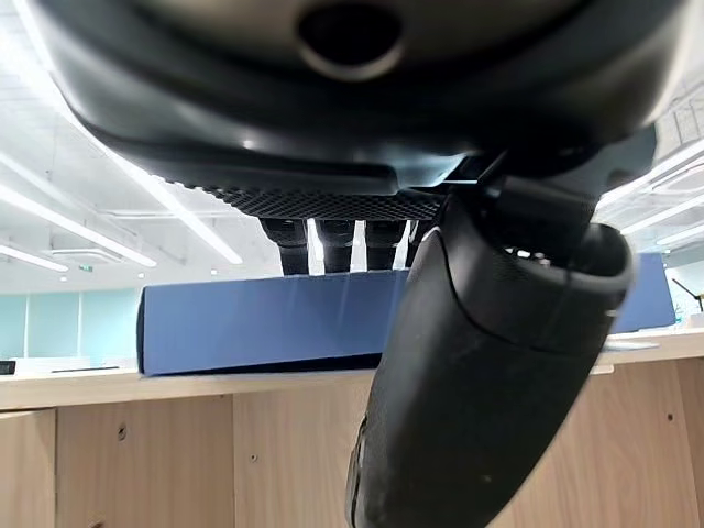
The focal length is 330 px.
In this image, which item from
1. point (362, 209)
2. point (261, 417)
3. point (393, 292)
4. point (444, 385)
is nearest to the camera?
point (444, 385)

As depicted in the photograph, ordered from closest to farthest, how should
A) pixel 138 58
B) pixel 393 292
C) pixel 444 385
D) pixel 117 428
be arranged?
pixel 138 58 < pixel 444 385 < pixel 393 292 < pixel 117 428

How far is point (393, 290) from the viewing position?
13.7 centimetres

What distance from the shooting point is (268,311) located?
13.5 centimetres

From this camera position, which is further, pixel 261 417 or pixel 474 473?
pixel 261 417

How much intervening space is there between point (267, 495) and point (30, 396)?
37.1 centimetres

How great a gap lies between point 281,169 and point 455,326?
0.134 feet

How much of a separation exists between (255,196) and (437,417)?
6.4cm

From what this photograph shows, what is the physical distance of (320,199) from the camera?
0.083m

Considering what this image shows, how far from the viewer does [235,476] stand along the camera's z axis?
45.9cm

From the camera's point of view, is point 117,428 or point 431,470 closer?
point 431,470

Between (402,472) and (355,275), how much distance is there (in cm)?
8.1

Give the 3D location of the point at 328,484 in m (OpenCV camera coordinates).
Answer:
(-0.054, 0.281, 0.454)

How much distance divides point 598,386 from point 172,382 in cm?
57.6

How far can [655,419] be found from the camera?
0.491m

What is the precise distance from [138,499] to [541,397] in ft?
0.980

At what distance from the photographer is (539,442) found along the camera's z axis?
63mm

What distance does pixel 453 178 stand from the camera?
2.50 inches

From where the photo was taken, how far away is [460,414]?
6.4 centimetres

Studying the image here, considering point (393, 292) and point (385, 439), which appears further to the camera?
point (393, 292)

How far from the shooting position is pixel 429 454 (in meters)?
0.070

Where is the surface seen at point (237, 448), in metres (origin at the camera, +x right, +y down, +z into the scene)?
(-0.185, 0.241, 0.472)

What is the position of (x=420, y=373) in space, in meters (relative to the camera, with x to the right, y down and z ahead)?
(0.010, 0.019, 0.065)
